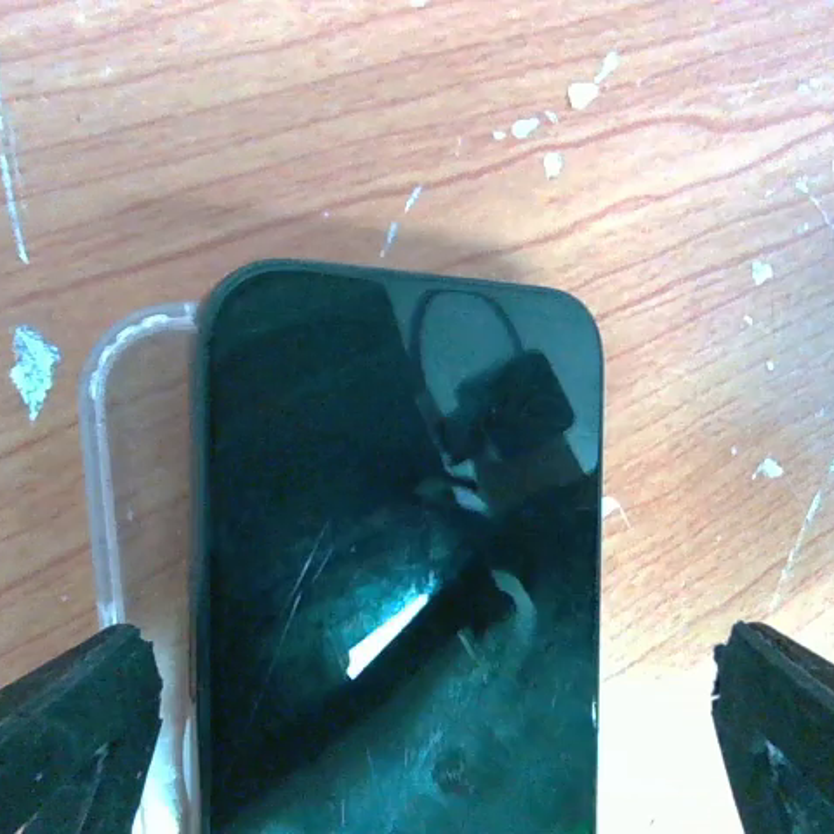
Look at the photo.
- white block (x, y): no white block visible
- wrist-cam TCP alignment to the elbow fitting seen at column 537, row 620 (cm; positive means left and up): not in view
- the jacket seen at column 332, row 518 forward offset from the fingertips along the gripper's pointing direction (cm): not visible
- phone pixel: column 397, row 558
